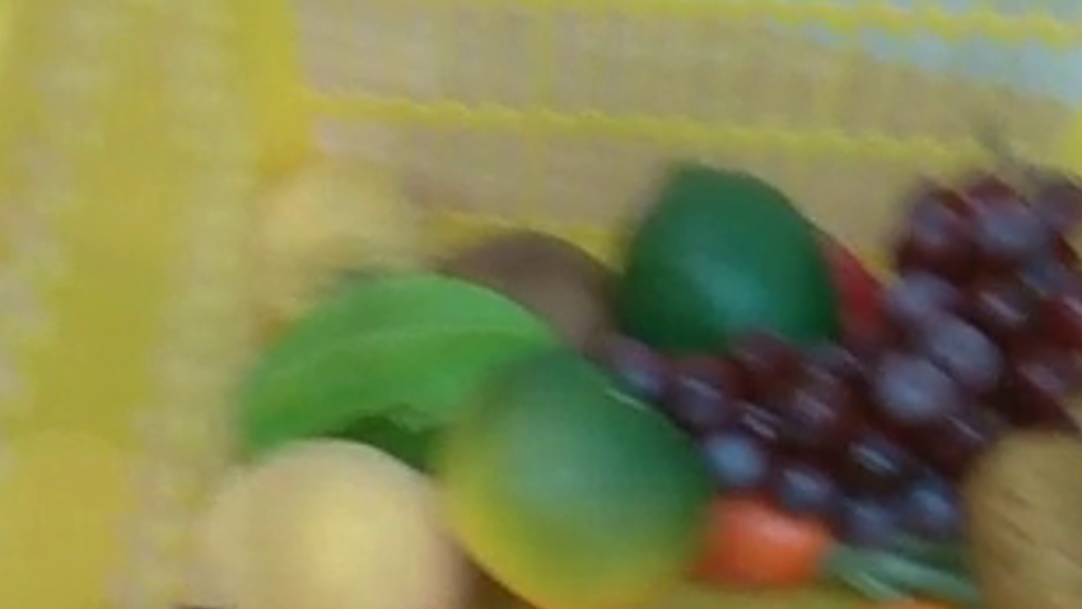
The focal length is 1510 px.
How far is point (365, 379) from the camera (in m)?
0.43
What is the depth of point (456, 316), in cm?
43.7
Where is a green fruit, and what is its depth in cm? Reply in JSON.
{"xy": [572, 474], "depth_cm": 37.0}
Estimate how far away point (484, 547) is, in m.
0.38
